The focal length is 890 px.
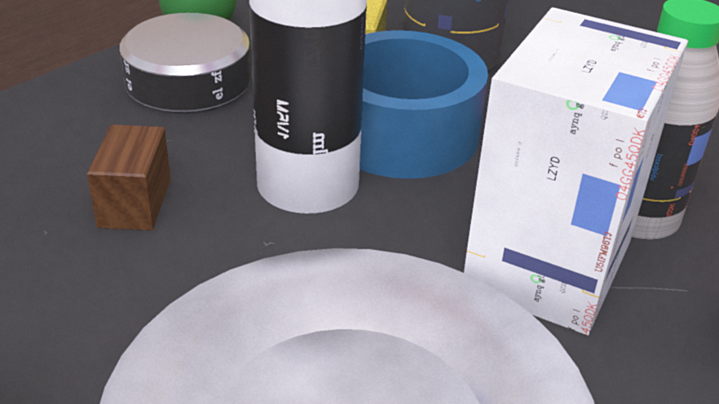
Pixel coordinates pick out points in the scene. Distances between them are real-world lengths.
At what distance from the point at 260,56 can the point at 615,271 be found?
0.215 meters

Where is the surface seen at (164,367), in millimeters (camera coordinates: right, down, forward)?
(-86, 73, 389)

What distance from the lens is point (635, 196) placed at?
0.423 m

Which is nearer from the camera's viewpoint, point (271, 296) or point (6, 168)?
point (271, 296)

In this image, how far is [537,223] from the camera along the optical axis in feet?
1.341

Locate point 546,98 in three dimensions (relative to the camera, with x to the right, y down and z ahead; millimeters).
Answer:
(79, -44, 372)

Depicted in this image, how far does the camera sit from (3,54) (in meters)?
2.122

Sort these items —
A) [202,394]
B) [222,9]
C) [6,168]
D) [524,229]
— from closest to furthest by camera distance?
[202,394] < [524,229] < [6,168] < [222,9]

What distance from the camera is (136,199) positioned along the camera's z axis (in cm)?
46.9

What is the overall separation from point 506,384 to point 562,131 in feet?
0.373

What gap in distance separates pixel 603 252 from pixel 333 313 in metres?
0.130

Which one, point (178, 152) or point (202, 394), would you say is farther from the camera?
point (178, 152)

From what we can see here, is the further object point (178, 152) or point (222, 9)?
point (222, 9)

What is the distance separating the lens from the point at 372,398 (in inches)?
15.36

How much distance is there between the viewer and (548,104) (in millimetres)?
373

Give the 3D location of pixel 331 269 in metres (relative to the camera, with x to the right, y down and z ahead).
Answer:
(-0.014, 0.034, 0.442)

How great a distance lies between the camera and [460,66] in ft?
1.823

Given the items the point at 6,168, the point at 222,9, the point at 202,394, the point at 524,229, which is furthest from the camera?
the point at 222,9

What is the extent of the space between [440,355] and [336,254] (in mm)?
76

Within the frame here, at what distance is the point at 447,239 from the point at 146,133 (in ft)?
0.577

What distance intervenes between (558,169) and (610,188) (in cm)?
2.3

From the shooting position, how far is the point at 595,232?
0.396m

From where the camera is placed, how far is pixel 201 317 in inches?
16.25
